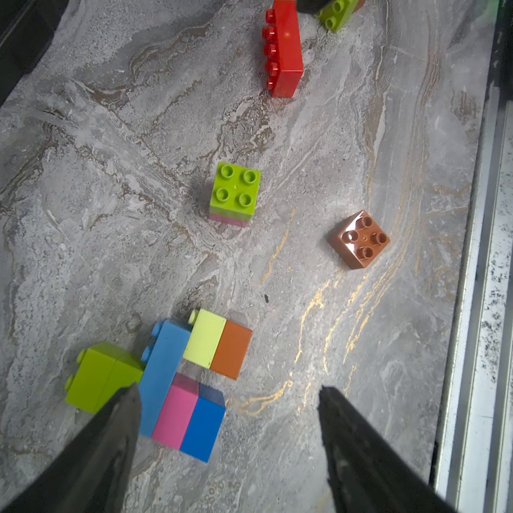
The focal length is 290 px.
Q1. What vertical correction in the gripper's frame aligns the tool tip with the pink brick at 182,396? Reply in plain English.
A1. In the gripper frame, the vertical correction needed to align with the pink brick at 182,396 is 7.5 centimetres down.

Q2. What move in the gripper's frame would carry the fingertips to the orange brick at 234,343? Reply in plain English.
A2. It's 0.3 centimetres to the right, 5.3 centimetres down and 7.9 centimetres forward in the gripper's frame.

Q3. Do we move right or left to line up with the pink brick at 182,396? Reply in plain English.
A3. Left, no doubt.

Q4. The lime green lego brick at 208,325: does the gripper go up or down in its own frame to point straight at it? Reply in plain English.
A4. Go down.

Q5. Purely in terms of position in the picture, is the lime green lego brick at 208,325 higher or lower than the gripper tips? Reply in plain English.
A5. The lime green lego brick at 208,325 is higher in the picture.

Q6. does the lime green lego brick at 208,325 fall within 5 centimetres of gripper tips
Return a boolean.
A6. False

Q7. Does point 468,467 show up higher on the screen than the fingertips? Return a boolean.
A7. False.

